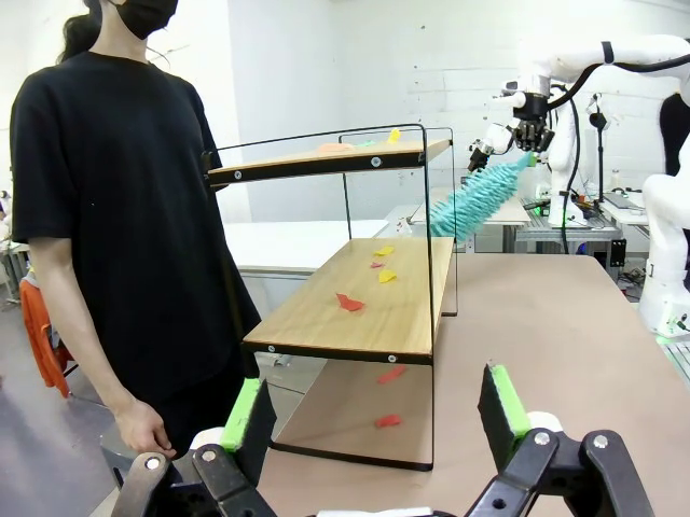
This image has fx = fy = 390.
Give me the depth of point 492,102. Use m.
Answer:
around 3.14 metres
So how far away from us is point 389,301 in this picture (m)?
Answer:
around 0.46 metres
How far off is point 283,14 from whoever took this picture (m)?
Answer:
around 2.25 metres
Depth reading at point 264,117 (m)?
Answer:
around 2.15 metres
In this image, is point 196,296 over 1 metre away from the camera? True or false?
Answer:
false
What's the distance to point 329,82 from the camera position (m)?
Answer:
around 3.15 metres
